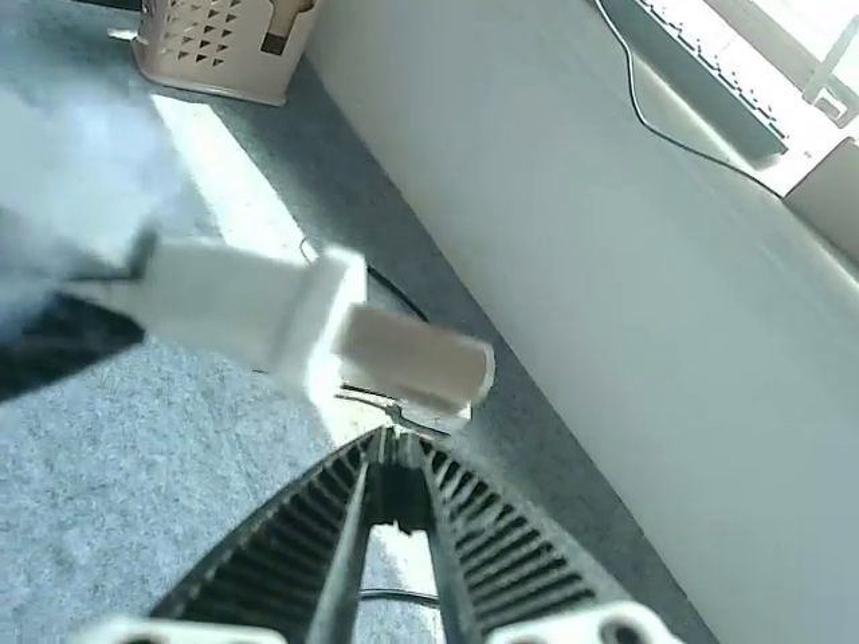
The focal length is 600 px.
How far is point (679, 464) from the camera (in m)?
0.484
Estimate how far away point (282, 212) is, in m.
0.530
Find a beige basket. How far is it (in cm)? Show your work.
Pixel: (215, 47)
Edge pixels: (133, 52), (301, 52)
Apparent size = 301 − 133 = 168 px
True size ≈ 14.8 cm
Depth = focal length × true size ÷ apparent size = 600 × 14.8 ÷ 168 = 52.9 cm
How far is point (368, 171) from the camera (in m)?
0.633
